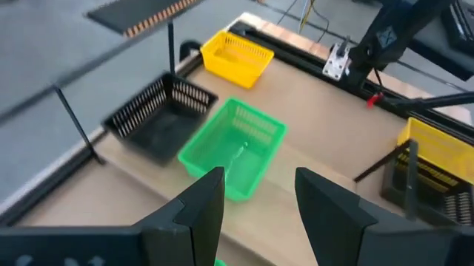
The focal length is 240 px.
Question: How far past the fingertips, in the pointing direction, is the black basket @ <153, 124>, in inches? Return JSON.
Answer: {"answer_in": 12.0}

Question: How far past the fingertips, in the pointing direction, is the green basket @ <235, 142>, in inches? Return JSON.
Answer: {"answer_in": 12.2}

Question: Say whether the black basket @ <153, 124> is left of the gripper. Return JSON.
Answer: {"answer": true}

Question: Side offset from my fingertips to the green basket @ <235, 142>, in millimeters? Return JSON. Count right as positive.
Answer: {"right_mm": -17}

